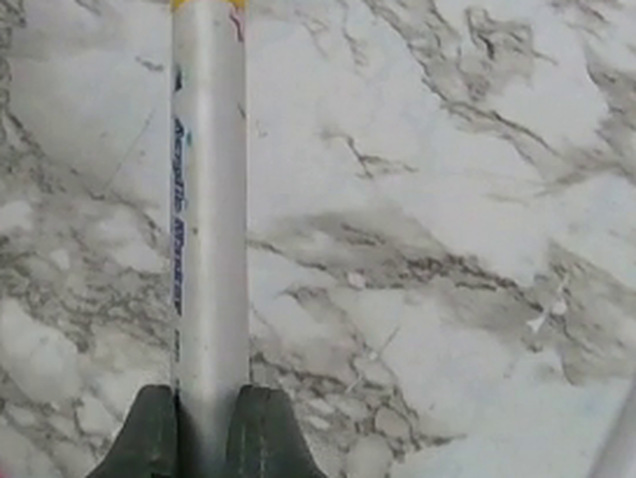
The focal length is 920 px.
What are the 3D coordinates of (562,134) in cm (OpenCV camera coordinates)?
(8.3, -3.5, 32.1)

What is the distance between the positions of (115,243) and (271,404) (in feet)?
0.619

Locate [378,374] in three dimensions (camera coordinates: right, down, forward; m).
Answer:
(0.019, 0.044, 0.296)

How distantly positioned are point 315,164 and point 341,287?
1.73 inches

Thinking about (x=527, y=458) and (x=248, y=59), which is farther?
(x=248, y=59)

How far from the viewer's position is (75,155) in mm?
316

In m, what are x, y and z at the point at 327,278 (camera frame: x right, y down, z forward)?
(0.003, 0.013, 0.305)

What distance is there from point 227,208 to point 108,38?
0.663 ft

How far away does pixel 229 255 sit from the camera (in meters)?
0.146

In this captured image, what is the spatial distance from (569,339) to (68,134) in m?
0.183

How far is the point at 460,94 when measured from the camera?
0.324 m

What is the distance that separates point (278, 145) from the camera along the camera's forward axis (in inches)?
12.51

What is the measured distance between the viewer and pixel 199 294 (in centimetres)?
14.3

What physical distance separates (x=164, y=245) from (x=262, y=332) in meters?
0.044

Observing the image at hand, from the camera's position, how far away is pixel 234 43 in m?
0.155

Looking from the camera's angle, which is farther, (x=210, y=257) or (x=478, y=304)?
(x=478, y=304)

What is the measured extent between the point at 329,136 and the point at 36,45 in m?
0.111

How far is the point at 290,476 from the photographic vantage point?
0.333 ft

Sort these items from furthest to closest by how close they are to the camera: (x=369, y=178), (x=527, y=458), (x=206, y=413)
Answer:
(x=369, y=178)
(x=527, y=458)
(x=206, y=413)

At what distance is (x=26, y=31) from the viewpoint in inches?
12.94

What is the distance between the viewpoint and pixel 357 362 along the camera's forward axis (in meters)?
0.297

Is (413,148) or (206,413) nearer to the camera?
(206,413)

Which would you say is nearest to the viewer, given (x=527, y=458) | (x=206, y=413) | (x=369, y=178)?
(x=206, y=413)
